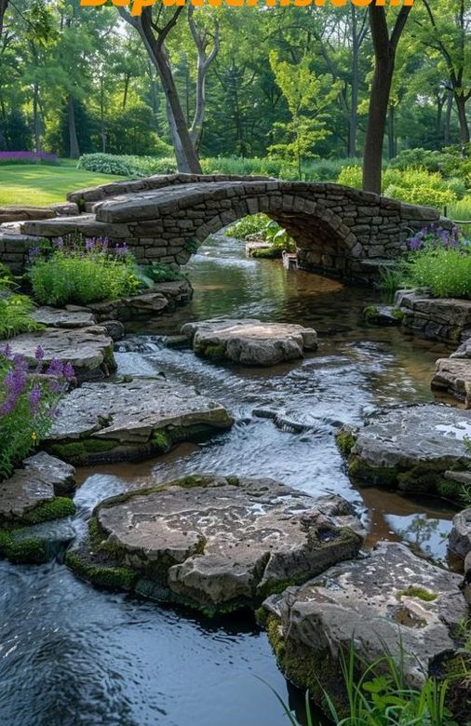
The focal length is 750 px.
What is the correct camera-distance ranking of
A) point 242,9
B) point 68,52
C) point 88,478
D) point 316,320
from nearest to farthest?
point 88,478, point 316,320, point 242,9, point 68,52

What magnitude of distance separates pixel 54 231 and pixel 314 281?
16.8 feet

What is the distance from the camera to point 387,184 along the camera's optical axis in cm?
2228

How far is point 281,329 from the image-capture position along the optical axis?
30.5 feet

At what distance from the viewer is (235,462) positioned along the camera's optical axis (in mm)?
5816

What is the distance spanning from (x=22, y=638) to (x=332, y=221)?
36.7ft

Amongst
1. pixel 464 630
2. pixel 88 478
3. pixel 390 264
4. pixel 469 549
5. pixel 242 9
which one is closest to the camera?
pixel 464 630

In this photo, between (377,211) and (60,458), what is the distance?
10.0 meters

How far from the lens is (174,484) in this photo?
5.04 m

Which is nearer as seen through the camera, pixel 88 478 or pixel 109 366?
pixel 88 478

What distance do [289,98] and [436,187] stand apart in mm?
6968

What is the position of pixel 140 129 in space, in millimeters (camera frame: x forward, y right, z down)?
(45938, -5844, -14283)

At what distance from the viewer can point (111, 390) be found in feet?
22.8

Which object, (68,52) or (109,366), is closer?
(109,366)

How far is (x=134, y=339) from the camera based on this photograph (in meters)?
9.62

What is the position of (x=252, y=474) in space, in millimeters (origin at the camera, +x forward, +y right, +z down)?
(5586, 128, 829)

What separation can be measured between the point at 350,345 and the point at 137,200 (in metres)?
5.05

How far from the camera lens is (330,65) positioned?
41125mm

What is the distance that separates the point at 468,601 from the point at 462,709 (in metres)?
0.82

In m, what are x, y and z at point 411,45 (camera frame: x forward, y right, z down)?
(30.61, 7.20, -12.97)

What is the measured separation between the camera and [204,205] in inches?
496

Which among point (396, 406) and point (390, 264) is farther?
point (390, 264)

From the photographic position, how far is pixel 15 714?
3164mm
